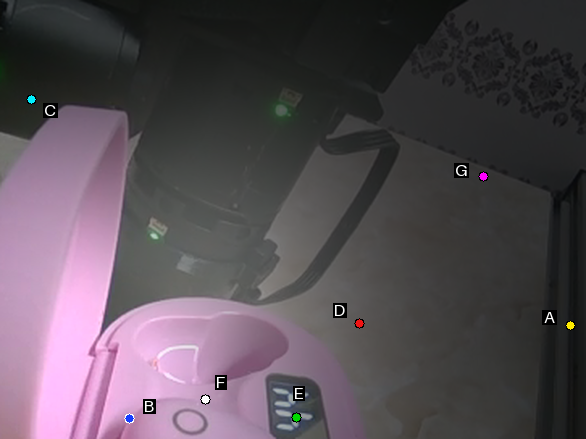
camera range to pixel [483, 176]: 0.65 m
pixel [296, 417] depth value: 0.09 m
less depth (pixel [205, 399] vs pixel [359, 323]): pixel [205, 399]
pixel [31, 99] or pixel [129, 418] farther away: pixel [31, 99]
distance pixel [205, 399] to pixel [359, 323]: 0.34 m
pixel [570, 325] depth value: 0.49 m
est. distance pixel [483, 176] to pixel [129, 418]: 0.61 m
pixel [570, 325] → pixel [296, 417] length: 0.46 m
